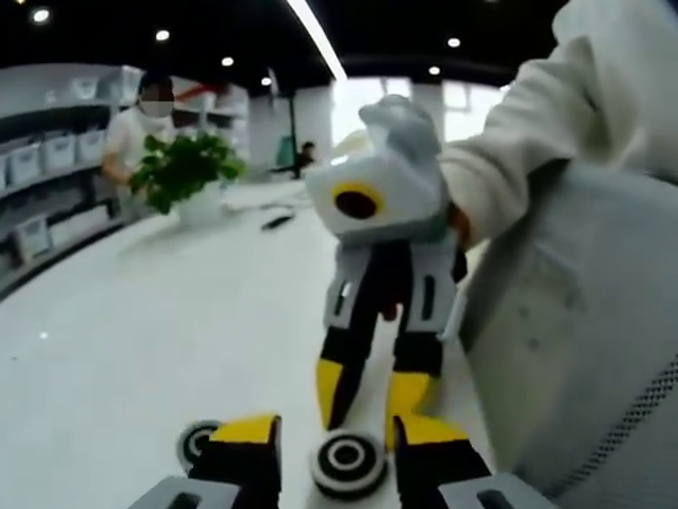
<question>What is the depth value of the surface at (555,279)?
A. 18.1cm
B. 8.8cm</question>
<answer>A</answer>
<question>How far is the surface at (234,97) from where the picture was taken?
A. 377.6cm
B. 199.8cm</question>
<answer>A</answer>
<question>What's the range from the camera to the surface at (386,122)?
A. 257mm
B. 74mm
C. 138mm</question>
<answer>C</answer>
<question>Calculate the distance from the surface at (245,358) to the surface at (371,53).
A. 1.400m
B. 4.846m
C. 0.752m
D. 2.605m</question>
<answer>B</answer>
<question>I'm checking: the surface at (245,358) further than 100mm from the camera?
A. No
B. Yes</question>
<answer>B</answer>
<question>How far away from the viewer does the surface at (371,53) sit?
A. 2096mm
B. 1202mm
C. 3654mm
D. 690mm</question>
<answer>C</answer>
